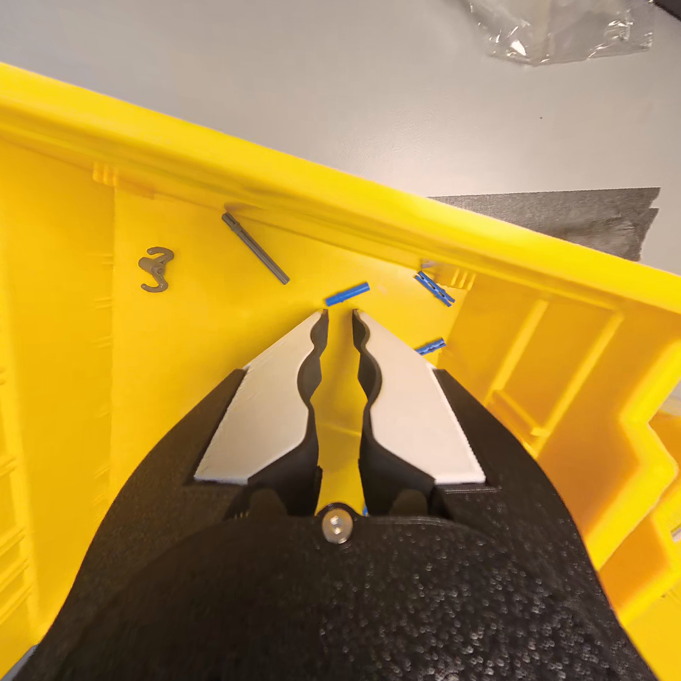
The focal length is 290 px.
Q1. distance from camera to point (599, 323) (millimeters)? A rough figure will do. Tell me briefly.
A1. Looks like 78 millimetres.

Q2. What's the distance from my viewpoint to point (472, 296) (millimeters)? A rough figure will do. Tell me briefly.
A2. Estimated at 142 millimetres.

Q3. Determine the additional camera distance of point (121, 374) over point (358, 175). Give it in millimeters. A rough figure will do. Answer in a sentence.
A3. Point (121, 374) is farther by 35 millimetres.

